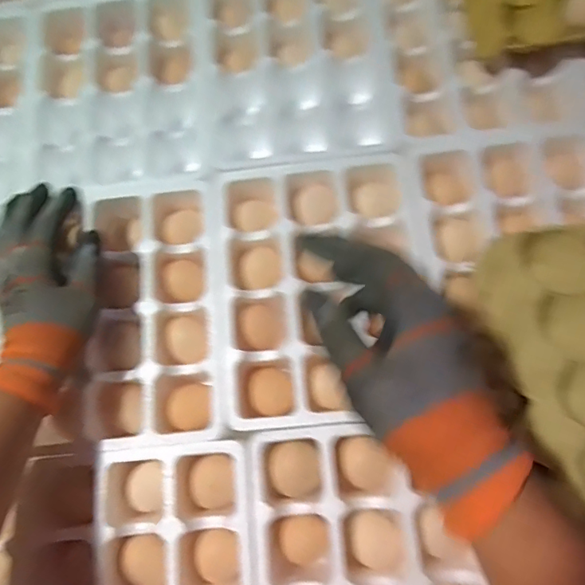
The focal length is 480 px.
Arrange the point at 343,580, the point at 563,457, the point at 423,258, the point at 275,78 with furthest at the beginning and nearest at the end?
the point at 275,78 → the point at 423,258 → the point at 343,580 → the point at 563,457

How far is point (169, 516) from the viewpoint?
0.386 m

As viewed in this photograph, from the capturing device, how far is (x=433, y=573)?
0.377 meters

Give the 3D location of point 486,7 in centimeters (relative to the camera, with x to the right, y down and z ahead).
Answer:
(19.0, -27.9, 46.8)

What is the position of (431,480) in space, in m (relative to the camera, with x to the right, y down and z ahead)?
(0.064, 0.087, 0.220)

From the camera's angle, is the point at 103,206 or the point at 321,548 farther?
the point at 103,206

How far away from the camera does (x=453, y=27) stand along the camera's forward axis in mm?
496

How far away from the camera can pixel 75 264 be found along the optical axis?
0.394m

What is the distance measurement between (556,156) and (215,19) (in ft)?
1.255

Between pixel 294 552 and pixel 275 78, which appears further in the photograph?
pixel 275 78

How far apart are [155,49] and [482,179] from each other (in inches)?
14.29

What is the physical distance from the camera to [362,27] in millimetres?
506

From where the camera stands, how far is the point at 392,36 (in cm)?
50.4

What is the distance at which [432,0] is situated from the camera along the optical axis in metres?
0.505

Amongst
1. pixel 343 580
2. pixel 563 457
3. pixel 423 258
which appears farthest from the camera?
pixel 423 258

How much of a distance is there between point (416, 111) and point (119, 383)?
38.3cm

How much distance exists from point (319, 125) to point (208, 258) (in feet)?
0.593

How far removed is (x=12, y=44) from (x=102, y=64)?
12.4 centimetres

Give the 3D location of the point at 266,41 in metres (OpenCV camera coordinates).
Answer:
(-0.027, -0.266, 0.507)

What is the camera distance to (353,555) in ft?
1.275

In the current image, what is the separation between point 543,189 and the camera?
1.475 feet

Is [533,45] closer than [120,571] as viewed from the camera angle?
No

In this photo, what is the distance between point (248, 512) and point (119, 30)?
0.504 meters
